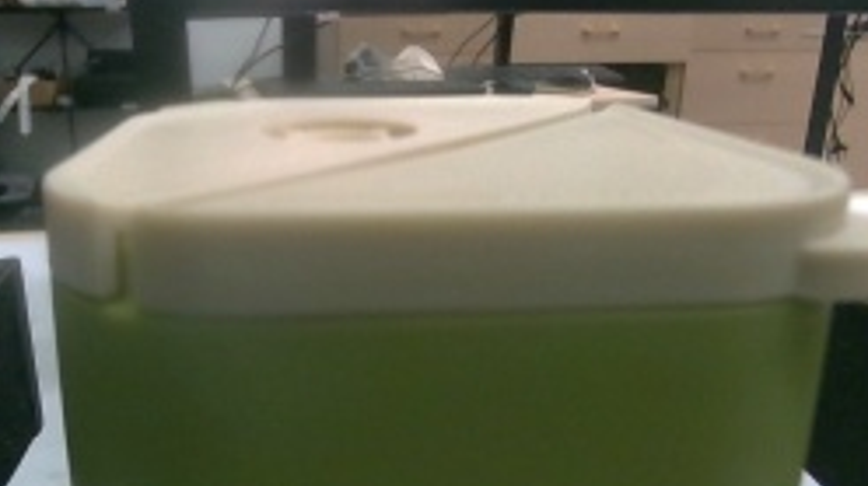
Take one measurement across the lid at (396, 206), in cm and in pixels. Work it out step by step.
Physical size ≈ 5.0 cm
Edges: (47, 206), (845, 206)
Size in the image = 845 - 47 = 798 px
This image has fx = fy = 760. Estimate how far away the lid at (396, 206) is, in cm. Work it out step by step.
Distance from the camera = focal length · physical size / size in the image = 760 · 5.0 / 798 = 4.8 cm
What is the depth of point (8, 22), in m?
3.02
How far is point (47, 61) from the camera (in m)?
3.08
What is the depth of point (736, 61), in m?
2.71
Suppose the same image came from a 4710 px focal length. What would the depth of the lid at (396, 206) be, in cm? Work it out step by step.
Distance from the camera = focal length · physical size / size in the image = 4710 · 5.0 / 798 = 29.5 cm
